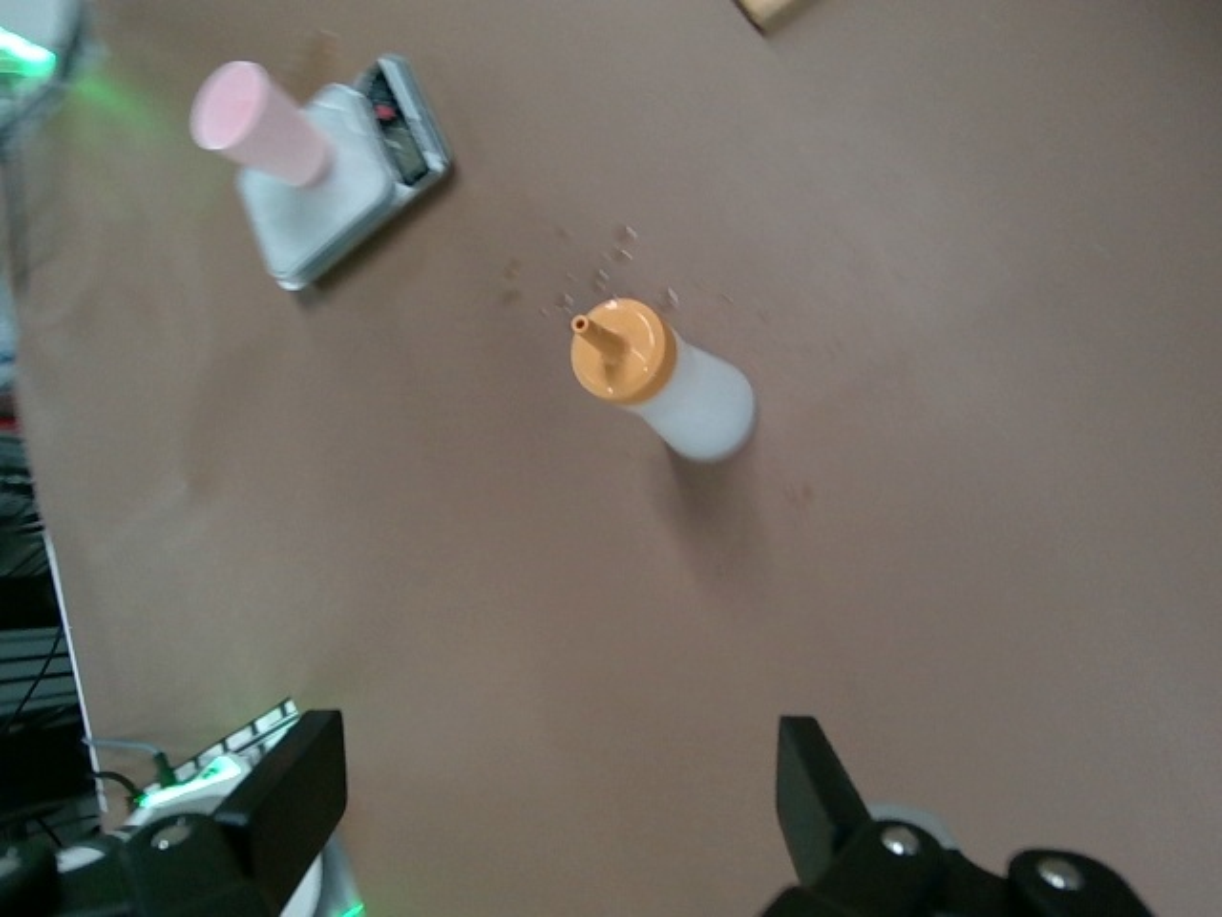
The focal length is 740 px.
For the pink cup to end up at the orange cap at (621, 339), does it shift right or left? right
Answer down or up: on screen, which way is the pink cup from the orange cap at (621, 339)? up
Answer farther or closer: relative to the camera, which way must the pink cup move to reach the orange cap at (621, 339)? closer
